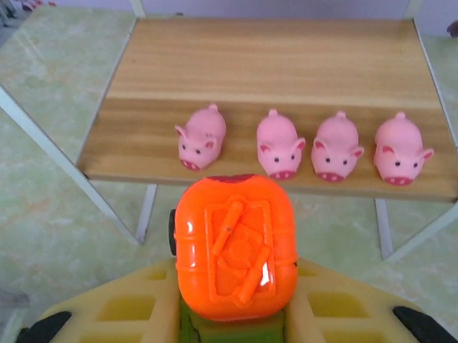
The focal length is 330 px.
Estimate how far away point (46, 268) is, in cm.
37.5
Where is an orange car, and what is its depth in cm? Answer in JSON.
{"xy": [233, 224], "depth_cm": 6.1}
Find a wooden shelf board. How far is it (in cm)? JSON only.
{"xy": [309, 69], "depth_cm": 29.7}
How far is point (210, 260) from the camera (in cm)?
6.0
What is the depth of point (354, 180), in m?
0.23
